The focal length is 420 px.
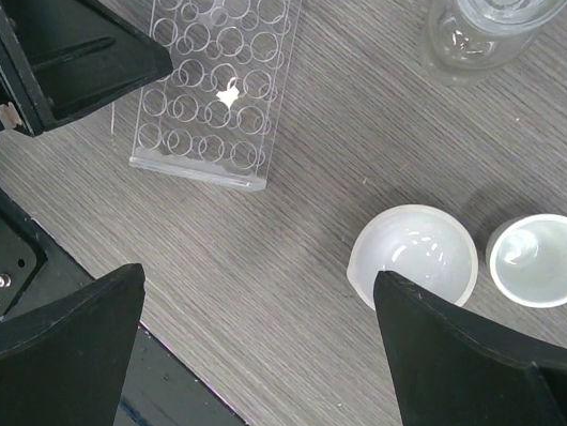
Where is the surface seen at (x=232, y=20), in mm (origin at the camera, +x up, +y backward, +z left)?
(115, -253, 31)

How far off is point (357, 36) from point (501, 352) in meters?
0.206

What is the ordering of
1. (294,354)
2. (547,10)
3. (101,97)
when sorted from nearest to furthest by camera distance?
(547,10)
(101,97)
(294,354)

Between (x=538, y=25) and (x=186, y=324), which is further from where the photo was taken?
(x=186, y=324)

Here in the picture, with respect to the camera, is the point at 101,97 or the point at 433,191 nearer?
the point at 101,97

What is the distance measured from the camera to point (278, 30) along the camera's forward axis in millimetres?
248

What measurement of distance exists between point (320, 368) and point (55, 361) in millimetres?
207

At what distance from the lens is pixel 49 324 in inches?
3.44

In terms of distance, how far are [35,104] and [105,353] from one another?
0.345 ft

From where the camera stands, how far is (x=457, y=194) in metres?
0.239

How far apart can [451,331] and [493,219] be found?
6.64 inches

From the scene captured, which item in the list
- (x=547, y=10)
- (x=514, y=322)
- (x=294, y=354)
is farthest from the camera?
(x=294, y=354)

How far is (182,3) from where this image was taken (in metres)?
0.258

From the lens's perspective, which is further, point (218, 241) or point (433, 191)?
point (218, 241)

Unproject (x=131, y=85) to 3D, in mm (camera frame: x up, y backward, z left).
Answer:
(62, -203, 74)

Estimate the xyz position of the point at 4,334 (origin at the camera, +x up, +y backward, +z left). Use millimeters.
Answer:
(-25, -81, 57)

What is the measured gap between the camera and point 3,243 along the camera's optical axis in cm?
29.4

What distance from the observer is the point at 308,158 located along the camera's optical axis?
253 mm

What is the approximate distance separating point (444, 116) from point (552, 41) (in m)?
0.062

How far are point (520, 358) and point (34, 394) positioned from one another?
0.089m

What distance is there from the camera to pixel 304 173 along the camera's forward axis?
255 millimetres

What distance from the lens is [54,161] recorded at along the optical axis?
0.288 metres

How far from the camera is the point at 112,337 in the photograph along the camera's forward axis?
117mm
